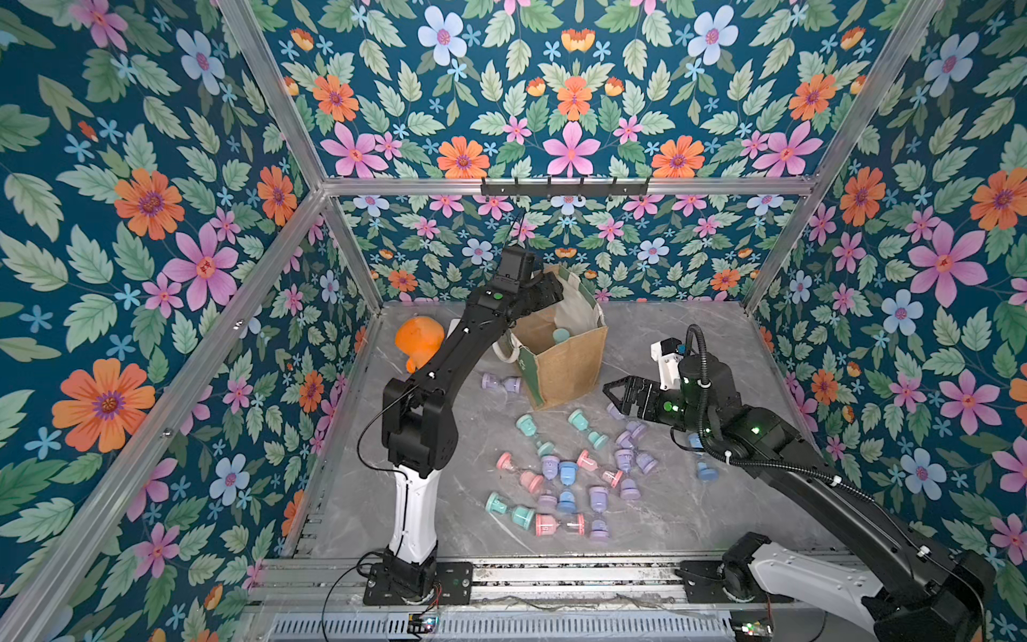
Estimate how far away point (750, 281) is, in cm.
120.5
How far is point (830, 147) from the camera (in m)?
0.890
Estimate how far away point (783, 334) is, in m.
1.116
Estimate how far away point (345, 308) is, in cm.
110.9
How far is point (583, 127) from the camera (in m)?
0.859
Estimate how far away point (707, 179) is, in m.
0.957
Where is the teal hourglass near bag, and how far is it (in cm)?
(545, 449), 89.1 cm
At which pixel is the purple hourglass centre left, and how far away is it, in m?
(549, 464), 0.870 m
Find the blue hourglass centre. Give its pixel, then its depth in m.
(567, 469), 0.877 m
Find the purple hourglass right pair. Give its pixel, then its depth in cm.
(647, 464), 87.2 cm
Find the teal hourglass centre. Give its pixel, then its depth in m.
(576, 417), 0.952 m
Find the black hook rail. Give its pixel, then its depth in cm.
(582, 190), 93.4 cm
